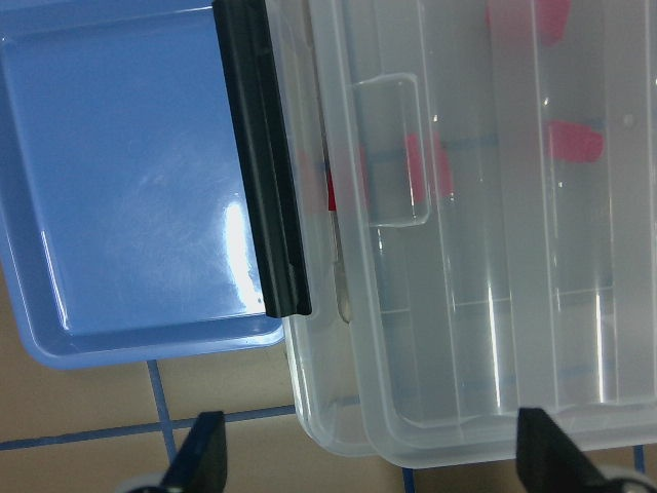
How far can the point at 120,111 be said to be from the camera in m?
0.43

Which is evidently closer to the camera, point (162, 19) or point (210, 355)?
point (162, 19)

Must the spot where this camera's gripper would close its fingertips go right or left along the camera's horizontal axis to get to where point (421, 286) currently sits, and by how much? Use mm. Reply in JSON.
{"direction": "right", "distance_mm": 74}

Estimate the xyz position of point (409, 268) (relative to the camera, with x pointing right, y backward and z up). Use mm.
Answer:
(74, -452, -19)

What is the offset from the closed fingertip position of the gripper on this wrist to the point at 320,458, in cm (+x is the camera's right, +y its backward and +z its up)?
(-2.3, -33.2, -16.0)

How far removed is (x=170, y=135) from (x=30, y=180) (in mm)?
139

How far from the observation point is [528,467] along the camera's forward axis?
13.6cm

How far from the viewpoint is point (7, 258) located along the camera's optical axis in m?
0.43

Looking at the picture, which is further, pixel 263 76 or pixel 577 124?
pixel 577 124

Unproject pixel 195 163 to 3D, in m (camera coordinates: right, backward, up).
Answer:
(-0.125, -0.439, 0.078)

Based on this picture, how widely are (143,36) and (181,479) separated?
16.25 inches

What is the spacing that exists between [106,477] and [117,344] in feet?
0.52

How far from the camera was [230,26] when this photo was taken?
249mm

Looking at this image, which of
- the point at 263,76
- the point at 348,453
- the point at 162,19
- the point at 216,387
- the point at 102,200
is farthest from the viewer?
the point at 216,387

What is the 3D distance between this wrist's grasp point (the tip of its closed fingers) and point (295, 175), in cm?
14.9

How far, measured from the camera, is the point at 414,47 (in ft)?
1.37

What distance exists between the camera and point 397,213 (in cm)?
44.4

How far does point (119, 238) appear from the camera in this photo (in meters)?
0.45

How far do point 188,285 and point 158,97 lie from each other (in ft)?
0.57

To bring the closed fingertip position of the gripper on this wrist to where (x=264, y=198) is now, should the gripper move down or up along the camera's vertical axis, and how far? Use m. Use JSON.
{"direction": "up", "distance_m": 0.085}

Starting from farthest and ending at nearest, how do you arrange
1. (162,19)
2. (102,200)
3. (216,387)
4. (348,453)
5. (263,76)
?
(216,387) > (102,200) > (162,19) > (348,453) > (263,76)

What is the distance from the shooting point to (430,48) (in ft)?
1.37

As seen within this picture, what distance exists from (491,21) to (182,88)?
10.89 inches

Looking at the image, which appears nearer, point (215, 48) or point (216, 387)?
point (215, 48)

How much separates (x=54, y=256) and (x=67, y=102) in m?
0.14

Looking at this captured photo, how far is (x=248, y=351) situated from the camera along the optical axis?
1.548 ft

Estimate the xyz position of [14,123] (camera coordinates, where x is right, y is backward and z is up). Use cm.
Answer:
(-28.8, -43.1, 11.4)
